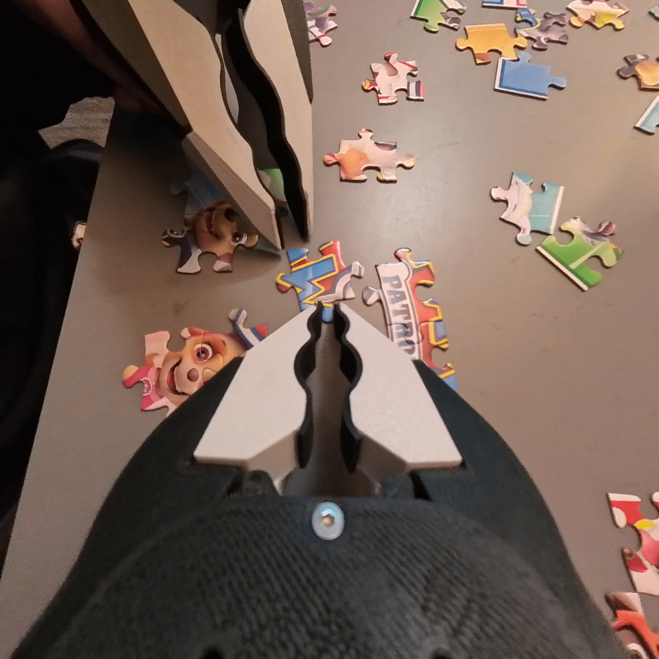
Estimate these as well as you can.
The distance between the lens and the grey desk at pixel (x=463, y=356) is 15 centimeters.
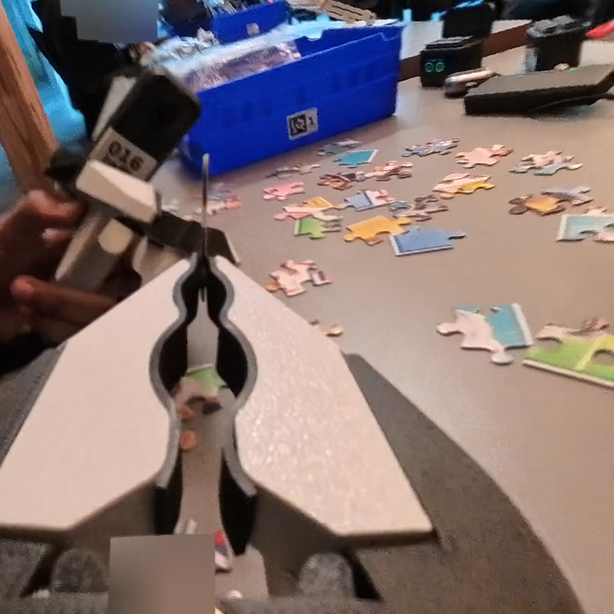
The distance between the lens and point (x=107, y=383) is 8 centimeters.
